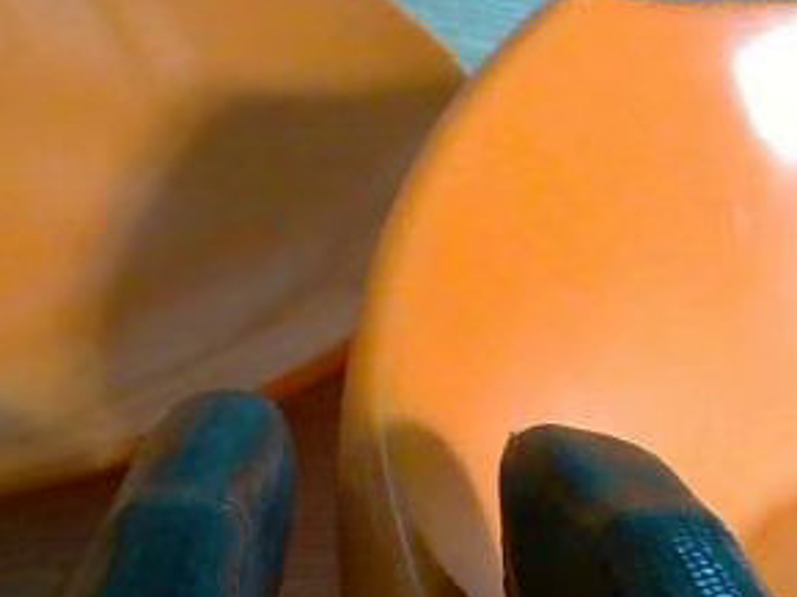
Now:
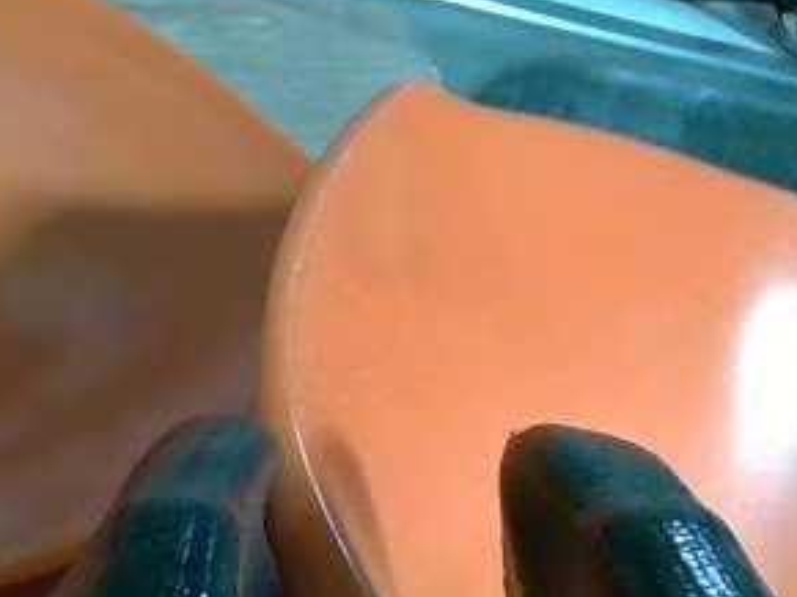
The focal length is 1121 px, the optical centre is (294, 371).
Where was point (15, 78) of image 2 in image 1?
out of view
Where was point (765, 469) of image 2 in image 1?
out of view
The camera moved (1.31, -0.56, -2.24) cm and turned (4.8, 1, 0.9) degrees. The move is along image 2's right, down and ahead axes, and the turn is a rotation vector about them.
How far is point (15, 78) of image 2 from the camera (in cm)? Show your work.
Same point in image 1: out of view, so can't triangulate
Depth by eye ≈ 26.6 cm
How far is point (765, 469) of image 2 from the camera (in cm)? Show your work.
Same point in image 1: out of view, so can't triangulate
Depth by eye ≈ 20.7 cm
